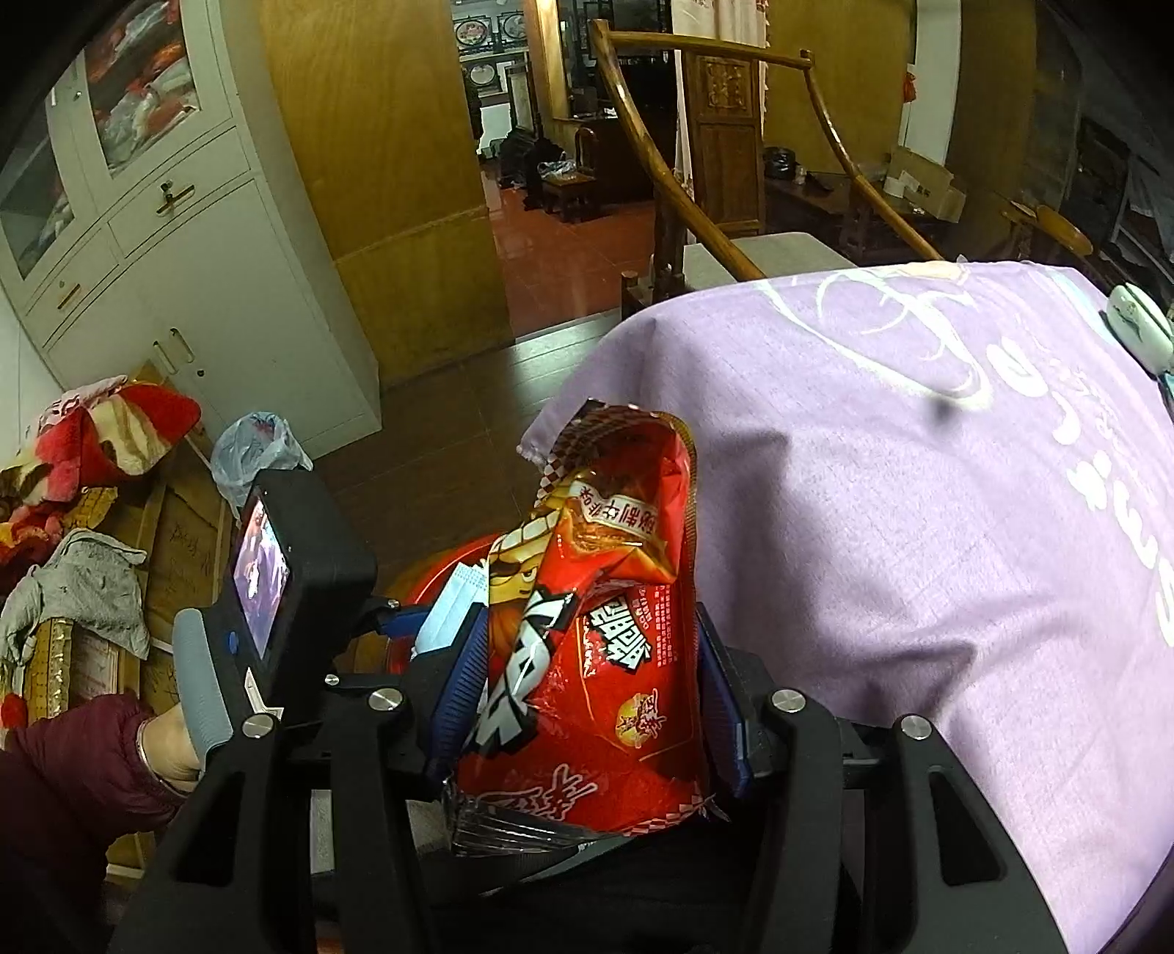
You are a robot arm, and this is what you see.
Which is at a greater distance from the camera, the red snack wrapper at x=588, y=723 or the purple cloth at x=935, y=485? Answer: the purple cloth
How far are the purple cloth at x=935, y=485 and the white plastic bag at x=263, y=442 from each other? No need to be exact. Answer: 1348 mm
distance camera the white plastic bag at x=263, y=442
No need to be exact. Answer: 993 mm
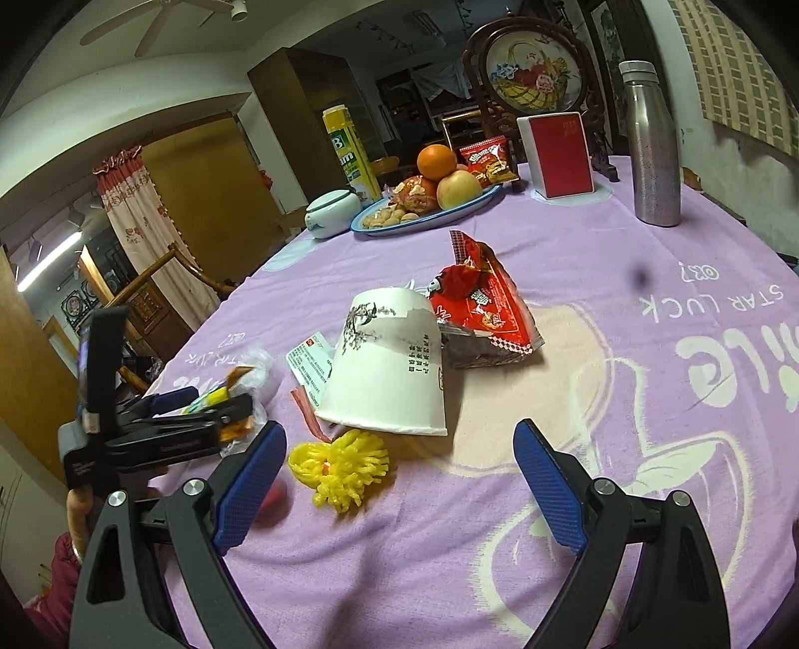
Which is at a greater distance from the camera, the yellow frilly scrap at x=339, y=470 or the red snack packet at x=487, y=159? Answer: the red snack packet
How far are the red snack packet at x=487, y=159 and the paper cup at x=384, y=384 from each other? No need to be exact. Answer: 513 mm
distance camera the paper cup at x=384, y=384
No need to be exact. Answer: 161 mm
